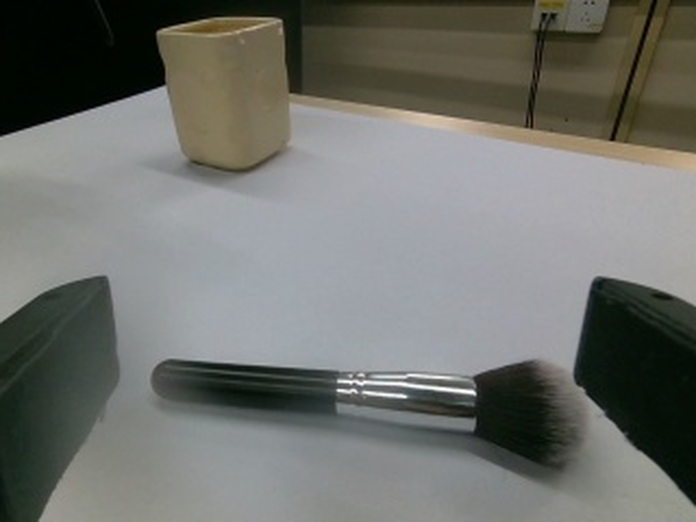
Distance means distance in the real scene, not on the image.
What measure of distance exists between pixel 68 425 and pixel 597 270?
0.873ft

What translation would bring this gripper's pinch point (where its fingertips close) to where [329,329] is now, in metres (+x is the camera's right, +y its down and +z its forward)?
(-0.007, 0.027, 0.118)

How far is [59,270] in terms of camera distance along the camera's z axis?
275mm

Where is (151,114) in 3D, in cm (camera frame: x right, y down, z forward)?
(-23.7, -17.7, 54.7)

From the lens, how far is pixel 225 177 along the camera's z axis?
38.6cm

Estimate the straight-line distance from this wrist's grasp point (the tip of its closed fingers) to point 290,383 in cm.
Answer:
8.5

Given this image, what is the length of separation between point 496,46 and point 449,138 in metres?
1.117

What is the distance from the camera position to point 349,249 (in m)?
0.290

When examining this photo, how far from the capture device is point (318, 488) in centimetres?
16.3

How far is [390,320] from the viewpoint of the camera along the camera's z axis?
0.236 m

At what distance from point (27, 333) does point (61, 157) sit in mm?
455

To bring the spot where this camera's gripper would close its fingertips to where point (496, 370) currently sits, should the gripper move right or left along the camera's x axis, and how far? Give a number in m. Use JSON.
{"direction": "right", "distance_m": 0.057}

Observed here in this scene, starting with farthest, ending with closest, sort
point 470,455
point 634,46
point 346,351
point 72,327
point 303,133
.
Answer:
point 634,46 > point 303,133 > point 346,351 > point 470,455 > point 72,327

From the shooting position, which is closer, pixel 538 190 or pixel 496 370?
pixel 496 370

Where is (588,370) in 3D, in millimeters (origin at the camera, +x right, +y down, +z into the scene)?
(43, 20, 89)

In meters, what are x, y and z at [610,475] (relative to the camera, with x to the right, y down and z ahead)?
(0.088, 0.073, 0.169)

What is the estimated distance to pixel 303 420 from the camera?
0.186 m

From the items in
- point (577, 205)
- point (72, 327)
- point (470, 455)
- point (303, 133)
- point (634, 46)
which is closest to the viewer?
point (72, 327)

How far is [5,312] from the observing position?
9.57 inches

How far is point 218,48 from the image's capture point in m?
0.331

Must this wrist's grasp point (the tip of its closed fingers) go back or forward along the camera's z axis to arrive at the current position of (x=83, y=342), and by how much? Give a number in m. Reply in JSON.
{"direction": "back", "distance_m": 0.039}

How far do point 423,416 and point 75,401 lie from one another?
0.134m

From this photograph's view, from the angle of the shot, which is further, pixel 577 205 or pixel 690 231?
pixel 577 205

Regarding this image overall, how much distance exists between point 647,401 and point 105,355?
9.0cm

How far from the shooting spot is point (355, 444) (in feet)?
0.583

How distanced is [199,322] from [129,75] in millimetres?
813

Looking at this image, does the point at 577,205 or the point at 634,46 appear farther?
the point at 634,46
